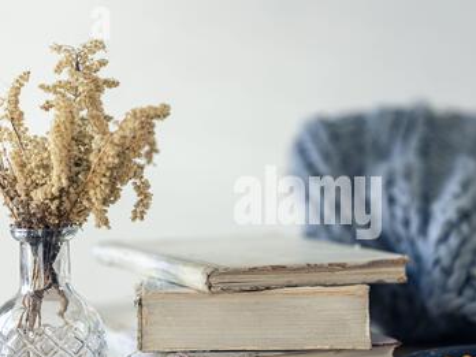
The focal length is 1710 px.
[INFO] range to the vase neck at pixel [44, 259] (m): 1.19
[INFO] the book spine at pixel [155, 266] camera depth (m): 1.27
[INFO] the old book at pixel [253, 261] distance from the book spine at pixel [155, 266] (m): 0.09
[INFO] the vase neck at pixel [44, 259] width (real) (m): 0.03
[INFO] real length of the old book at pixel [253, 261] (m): 0.22
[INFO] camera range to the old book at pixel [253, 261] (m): 1.21
